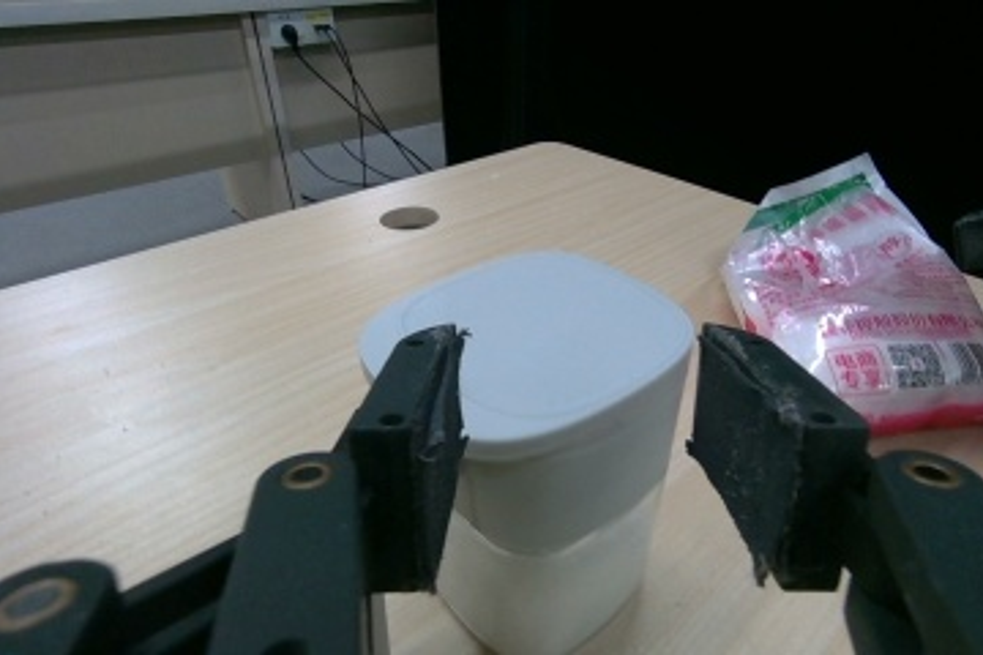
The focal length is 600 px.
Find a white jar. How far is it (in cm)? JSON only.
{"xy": [528, 410], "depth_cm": 13.8}
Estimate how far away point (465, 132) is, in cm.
152.0
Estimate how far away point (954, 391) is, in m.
0.265
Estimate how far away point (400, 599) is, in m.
0.217
